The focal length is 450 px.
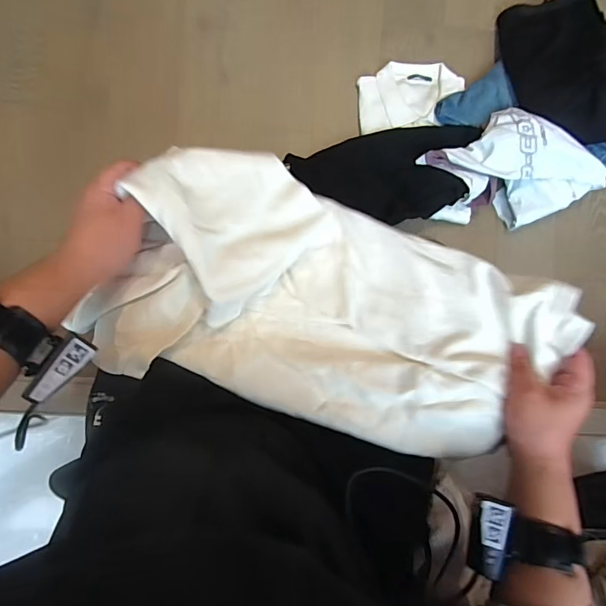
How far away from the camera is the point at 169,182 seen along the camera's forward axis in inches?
17.09

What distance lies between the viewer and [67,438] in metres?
0.646

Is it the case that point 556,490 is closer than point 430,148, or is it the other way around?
point 556,490

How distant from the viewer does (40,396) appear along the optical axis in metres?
0.394

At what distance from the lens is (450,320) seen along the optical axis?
503 millimetres

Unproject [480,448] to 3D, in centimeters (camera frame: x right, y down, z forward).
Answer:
(19.3, 15.8, 48.4)

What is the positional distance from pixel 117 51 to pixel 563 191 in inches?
42.91

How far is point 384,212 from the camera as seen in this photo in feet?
3.495

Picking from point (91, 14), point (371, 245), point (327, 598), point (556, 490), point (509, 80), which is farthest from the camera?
point (509, 80)

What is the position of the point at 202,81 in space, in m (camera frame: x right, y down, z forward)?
(-0.235, -0.517, 1.044)

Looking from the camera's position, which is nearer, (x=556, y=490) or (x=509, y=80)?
(x=556, y=490)

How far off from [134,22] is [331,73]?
473 millimetres

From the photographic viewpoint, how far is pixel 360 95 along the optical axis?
1097mm

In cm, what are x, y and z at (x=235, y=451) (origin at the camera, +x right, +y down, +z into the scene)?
(-6.9, 15.1, 45.3)

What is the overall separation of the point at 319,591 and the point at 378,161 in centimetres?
93.6

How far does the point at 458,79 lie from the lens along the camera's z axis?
1.117 metres

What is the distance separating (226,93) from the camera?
3.457 feet

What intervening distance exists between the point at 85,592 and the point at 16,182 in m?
0.997

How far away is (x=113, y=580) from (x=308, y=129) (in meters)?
1.020

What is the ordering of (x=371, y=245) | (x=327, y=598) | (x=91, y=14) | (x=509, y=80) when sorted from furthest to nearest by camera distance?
(x=509, y=80) → (x=91, y=14) → (x=371, y=245) → (x=327, y=598)

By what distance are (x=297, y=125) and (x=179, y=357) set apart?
80.0cm

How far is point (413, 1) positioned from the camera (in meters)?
1.140

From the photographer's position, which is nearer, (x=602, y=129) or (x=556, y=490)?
(x=556, y=490)
